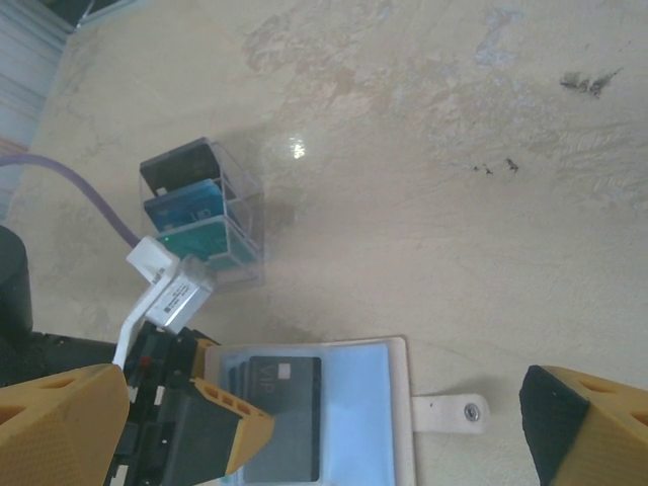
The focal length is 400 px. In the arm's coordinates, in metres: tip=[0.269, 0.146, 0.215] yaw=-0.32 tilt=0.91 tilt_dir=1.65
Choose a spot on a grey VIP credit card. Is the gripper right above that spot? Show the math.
Grey VIP credit card: pixel (281, 385)
Going straight down, the gripper lands at: (465, 385)
Gap right in the picture ≈ -0.133 m
Gap up in the picture ≈ 0.000 m
Picture right, in the arm's axes = (cos(yaw), sin(yaw)) = (cos(-0.32), sin(-0.32)) = (0.949, -0.315)
Picture up, in the arm's axes = (-sin(yaw), cos(yaw)) = (0.315, 0.949)
Move = gap right × picture right + gap up × picture up = -0.133 × (0.949, -0.315) + 0.000 × (0.315, 0.949) = (-0.126, 0.042) m
Goal = tip + move = (0.269, 0.146) + (-0.126, 0.042) = (0.143, 0.188) m
Length of the move = √((-0.126)² + 0.042²) = 0.133 m
Lined up (within 0.02 m)? 0.133 ≥ 0.02, so no
